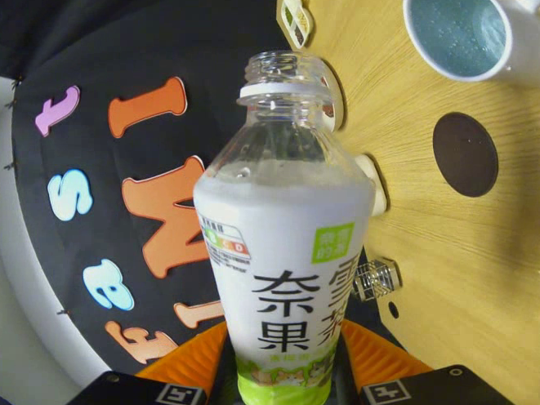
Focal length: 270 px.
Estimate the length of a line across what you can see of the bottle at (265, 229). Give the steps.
Actual size ≈ 5.1 cm
Edge pixels: (198, 214), (359, 252)
Apparent size = √((359 − 198)² + (252 − 214)²) = 165 px
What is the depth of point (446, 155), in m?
0.25
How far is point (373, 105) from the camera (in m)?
0.36
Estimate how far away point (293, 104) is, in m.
0.08
